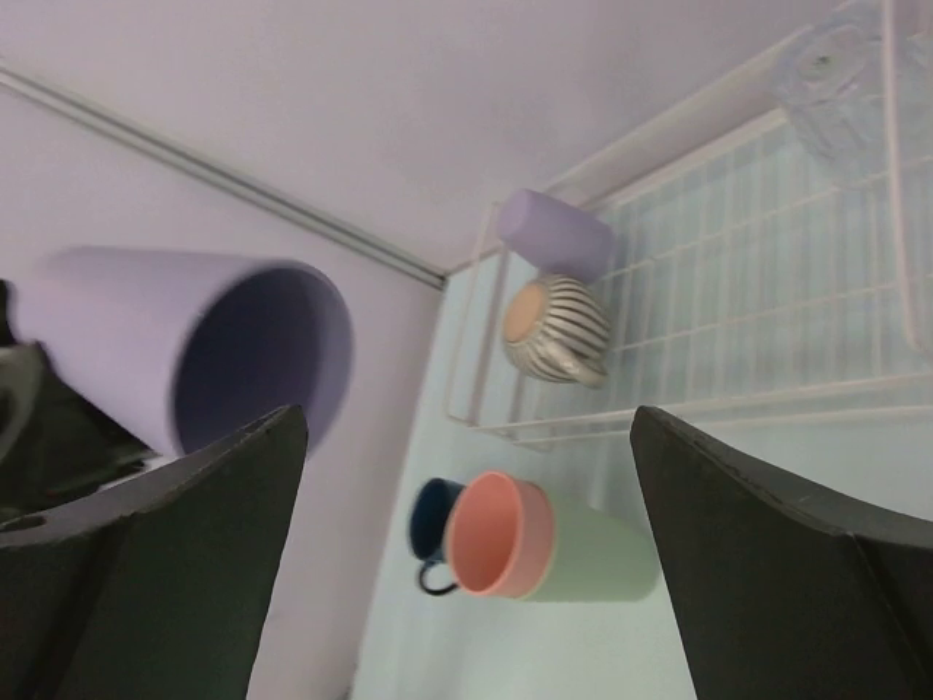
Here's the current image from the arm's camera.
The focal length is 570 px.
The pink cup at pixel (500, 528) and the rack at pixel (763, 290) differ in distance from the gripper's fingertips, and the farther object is the rack.
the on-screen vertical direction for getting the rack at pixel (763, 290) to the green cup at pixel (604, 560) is down
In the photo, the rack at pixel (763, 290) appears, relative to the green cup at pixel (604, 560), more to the right.
